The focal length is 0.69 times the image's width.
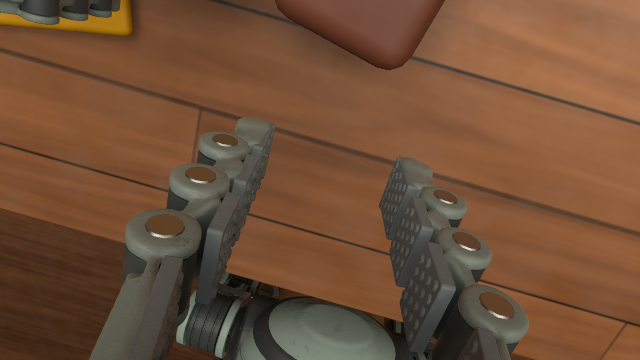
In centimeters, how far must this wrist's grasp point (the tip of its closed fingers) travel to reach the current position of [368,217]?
26.9

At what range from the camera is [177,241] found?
0.09m

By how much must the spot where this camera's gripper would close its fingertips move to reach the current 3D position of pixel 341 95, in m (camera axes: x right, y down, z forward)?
(0.015, -0.074, 0.221)

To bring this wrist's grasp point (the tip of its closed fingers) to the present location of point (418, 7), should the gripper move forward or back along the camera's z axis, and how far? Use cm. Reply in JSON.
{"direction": "forward", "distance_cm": 8.8}

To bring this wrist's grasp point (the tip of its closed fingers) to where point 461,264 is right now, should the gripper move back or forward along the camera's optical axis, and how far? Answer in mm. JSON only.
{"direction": "back", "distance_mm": 39}

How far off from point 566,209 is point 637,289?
4.45 inches

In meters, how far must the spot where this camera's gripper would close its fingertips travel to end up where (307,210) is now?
0.27

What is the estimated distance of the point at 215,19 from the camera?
35.7 centimetres

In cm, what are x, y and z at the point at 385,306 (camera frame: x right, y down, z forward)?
(6.7, 12.9, 45.1)

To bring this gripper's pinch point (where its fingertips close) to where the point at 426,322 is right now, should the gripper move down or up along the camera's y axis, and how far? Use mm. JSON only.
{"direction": "down", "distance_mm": 30}

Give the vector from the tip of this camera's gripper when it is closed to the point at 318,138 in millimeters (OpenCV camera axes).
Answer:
(-4, -40, 238)

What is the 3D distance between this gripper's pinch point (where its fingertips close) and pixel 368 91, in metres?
0.23

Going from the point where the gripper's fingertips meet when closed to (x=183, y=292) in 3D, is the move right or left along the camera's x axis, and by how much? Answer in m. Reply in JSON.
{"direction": "left", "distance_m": 0.032}

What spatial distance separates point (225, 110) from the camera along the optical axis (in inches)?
15.21

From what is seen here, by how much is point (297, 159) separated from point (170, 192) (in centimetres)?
28.9

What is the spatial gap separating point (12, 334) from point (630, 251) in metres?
1.86

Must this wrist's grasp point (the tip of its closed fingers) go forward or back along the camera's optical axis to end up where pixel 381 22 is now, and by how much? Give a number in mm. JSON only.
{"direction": "forward", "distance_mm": 93}

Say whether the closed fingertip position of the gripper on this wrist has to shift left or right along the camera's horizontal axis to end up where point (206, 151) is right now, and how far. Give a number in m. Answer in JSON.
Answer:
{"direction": "left", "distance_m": 0.036}

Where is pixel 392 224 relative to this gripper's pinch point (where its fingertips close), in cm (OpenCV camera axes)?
(2.2, 1.2, 0.0)

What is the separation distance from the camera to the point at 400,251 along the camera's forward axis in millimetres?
132
